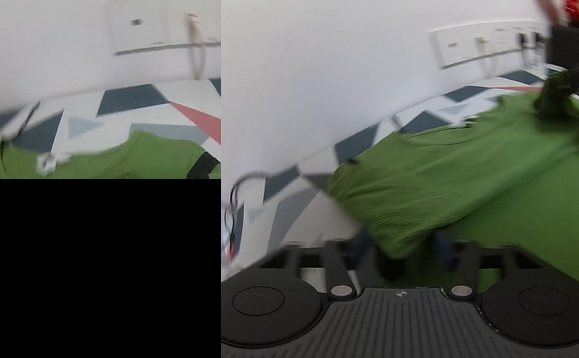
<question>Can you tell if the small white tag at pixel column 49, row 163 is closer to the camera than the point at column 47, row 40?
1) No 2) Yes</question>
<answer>2)</answer>
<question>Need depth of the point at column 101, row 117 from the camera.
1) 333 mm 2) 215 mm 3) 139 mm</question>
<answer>1)</answer>
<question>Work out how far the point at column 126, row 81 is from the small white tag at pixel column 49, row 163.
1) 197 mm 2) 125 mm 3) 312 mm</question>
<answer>1)</answer>
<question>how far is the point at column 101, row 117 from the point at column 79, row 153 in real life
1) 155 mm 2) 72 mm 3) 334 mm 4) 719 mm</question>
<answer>2)</answer>
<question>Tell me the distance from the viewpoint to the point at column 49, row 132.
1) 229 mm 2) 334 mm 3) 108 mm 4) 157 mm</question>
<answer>2)</answer>
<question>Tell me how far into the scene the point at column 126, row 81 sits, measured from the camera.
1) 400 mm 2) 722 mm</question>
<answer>1)</answer>
